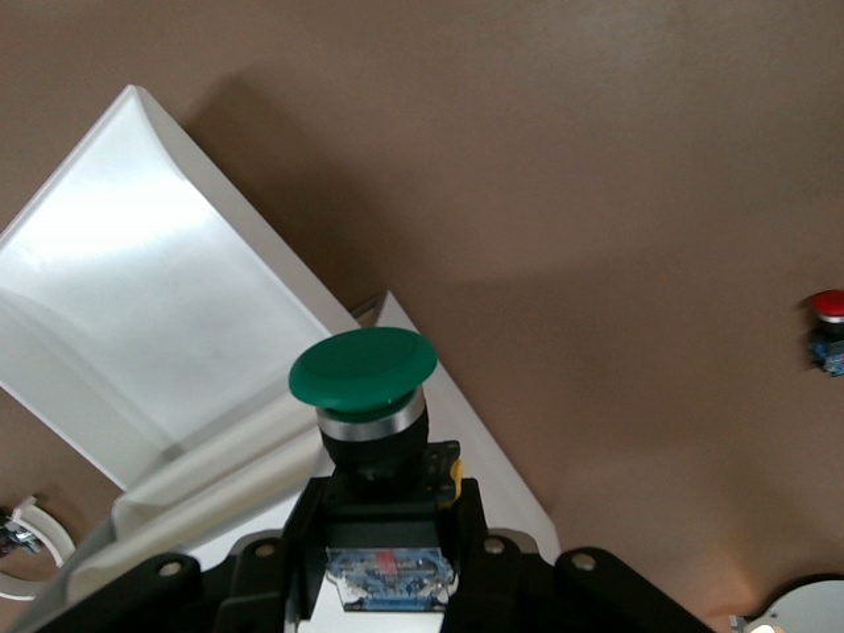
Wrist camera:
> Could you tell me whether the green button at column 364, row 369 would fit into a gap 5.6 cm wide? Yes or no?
Yes.
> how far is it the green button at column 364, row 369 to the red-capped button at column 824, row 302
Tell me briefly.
approx 52.1 cm
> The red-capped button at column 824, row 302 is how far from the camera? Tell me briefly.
I'd say 47.2 cm.
